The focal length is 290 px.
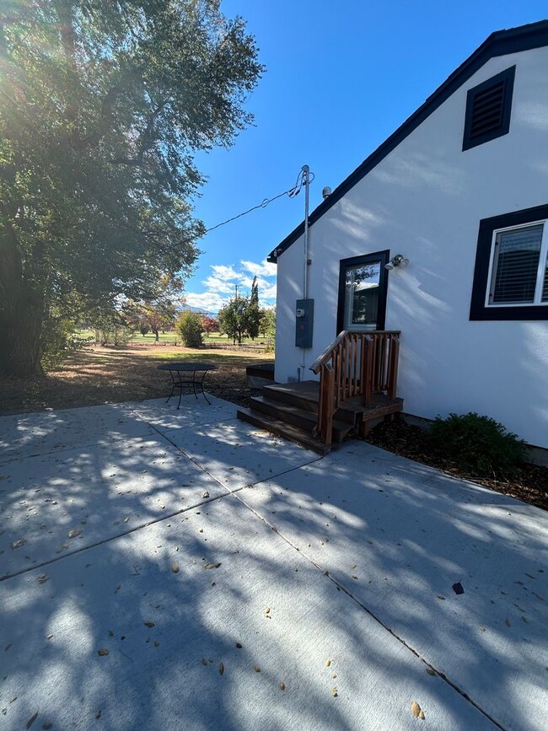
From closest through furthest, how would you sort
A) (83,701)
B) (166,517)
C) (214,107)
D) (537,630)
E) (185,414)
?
(83,701) → (537,630) → (166,517) → (185,414) → (214,107)

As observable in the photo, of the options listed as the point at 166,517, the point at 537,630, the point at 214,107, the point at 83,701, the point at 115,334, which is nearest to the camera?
the point at 83,701

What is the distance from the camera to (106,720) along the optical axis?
1.17 meters

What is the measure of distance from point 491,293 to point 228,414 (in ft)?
14.3

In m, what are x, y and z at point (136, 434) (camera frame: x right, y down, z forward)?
(-2.01, 1.01, 4.19)

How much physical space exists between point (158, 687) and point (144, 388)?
6611 millimetres

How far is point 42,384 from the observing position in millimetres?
6918

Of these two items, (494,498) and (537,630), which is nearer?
(537,630)

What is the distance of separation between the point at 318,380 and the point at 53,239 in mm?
6737

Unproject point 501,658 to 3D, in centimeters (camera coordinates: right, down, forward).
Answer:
(112, 145, 142)

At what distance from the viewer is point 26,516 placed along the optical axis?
7.85 feet

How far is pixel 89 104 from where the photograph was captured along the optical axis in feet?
19.0

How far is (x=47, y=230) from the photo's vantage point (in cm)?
654

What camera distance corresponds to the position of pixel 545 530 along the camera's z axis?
2.34 metres

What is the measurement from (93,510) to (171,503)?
648 mm

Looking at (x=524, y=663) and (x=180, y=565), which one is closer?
(x=524, y=663)

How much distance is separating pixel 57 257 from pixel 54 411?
11.0 ft

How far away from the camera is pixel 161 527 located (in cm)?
229

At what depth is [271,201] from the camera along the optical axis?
675 cm

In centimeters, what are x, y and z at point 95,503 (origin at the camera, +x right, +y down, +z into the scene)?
(-160, 124, 257)

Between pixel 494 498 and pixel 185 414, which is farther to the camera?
pixel 185 414

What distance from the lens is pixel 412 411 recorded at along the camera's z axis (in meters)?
4.53

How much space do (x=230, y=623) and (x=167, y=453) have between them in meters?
2.32
